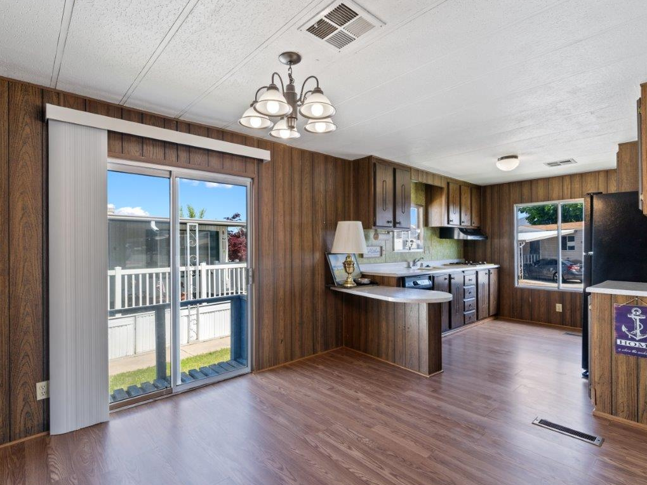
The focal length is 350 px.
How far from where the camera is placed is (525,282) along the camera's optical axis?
6215mm

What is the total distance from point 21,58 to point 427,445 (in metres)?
3.50

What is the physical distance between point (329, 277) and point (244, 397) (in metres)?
1.80

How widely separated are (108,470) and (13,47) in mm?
2519

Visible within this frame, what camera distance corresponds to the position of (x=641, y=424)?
101 inches

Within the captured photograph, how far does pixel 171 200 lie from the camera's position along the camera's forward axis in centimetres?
313

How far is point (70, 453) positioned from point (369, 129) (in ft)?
11.4

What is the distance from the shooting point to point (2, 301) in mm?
2293

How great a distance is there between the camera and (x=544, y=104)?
9.61 feet

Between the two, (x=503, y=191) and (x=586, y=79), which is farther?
(x=503, y=191)

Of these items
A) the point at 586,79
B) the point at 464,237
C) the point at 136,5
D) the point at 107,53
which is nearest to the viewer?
the point at 136,5

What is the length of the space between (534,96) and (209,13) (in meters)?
2.43

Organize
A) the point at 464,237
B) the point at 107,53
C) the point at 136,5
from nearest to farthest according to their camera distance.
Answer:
the point at 136,5 → the point at 107,53 → the point at 464,237

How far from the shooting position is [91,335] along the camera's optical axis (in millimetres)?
2566

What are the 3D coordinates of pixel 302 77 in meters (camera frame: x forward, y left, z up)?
(2.39, 0.14, 1.12)

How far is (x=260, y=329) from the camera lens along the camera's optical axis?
3669 mm

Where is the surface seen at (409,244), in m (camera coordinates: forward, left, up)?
(5.70, -1.38, -0.03)

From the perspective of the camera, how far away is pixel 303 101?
207cm

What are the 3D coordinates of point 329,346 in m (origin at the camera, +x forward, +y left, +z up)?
(4.38, -0.07, -1.29)

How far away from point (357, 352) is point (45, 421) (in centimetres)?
305

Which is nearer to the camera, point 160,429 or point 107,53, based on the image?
point 107,53

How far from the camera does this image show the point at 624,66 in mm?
2324

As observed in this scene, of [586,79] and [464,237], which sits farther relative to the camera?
[464,237]
